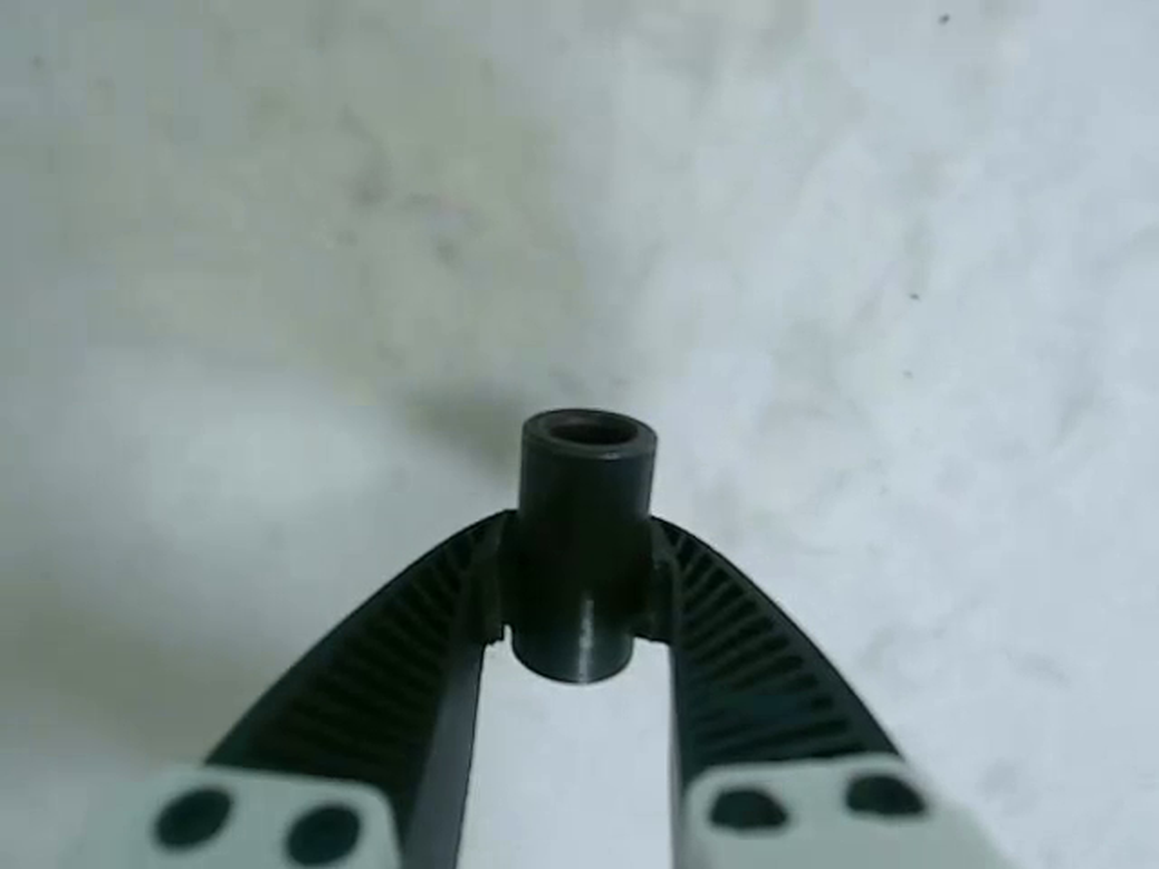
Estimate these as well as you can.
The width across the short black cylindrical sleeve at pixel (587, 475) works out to 0.02 m.
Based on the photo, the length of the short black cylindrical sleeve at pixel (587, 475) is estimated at 0.04 m.
